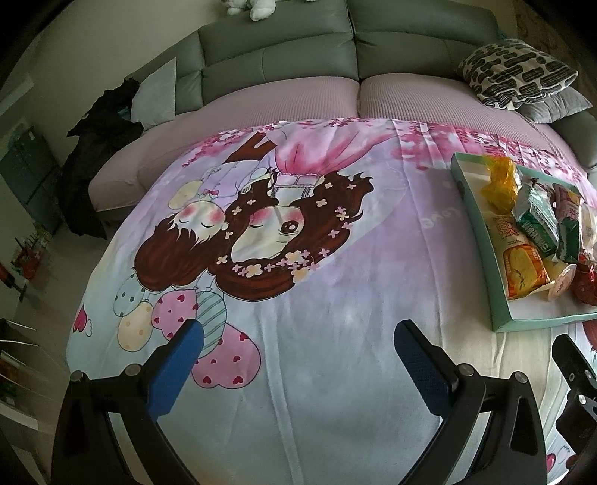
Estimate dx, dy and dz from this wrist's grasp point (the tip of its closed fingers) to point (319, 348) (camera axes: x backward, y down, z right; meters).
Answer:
(-0.039, 0.037, 0.018)

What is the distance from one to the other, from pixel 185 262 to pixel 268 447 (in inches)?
8.48

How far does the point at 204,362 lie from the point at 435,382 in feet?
0.60

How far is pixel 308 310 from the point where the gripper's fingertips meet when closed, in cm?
6.1

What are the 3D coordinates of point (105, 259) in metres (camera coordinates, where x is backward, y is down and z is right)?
(-0.290, 0.005, -0.327)

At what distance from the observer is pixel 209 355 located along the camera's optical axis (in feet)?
0.59

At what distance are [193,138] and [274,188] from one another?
0.48m

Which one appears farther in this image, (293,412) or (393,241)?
(393,241)

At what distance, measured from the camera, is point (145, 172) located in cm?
66.6

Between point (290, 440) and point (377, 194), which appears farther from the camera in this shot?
point (377, 194)

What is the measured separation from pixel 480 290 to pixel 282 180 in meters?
0.27

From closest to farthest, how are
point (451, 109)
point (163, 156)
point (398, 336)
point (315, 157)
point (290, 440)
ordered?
point (398, 336)
point (290, 440)
point (315, 157)
point (451, 109)
point (163, 156)

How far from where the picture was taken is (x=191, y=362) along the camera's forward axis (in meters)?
0.09

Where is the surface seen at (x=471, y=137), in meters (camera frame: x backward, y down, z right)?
(-0.289, -0.221, 0.323)

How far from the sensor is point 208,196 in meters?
0.31

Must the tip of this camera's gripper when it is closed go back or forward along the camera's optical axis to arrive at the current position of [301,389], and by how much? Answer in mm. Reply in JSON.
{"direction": "forward", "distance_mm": 22}

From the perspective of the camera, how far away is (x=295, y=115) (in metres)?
0.48

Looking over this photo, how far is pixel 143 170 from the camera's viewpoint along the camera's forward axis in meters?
0.67

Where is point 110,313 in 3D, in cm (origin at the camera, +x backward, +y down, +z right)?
(-22.4, 7.6, -25.0)

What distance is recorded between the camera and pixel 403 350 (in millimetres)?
96

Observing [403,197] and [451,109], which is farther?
[451,109]

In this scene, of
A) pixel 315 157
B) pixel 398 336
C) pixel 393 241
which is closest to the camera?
pixel 398 336

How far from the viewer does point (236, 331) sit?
191 mm

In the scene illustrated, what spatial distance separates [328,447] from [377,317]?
0.363 feet

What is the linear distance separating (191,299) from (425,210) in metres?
0.27

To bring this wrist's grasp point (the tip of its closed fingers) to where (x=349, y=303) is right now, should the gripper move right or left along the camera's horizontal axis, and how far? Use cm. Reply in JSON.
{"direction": "right", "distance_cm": 4.4}

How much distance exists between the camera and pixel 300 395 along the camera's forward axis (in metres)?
0.15
